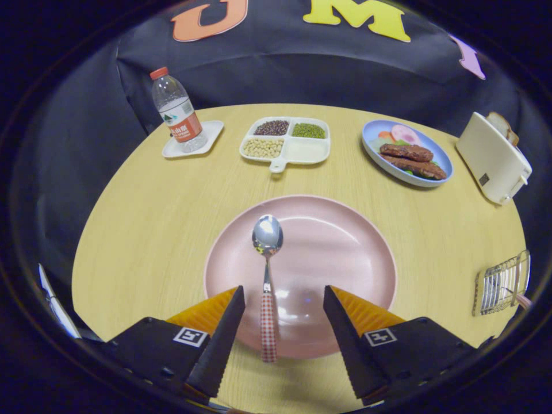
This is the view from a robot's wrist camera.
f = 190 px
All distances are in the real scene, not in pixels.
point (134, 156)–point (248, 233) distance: 47.7 centimetres
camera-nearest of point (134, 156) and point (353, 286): Point (353, 286)
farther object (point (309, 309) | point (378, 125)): Point (378, 125)
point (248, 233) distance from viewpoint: 22.4 centimetres
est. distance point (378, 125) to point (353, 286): 39.0 centimetres
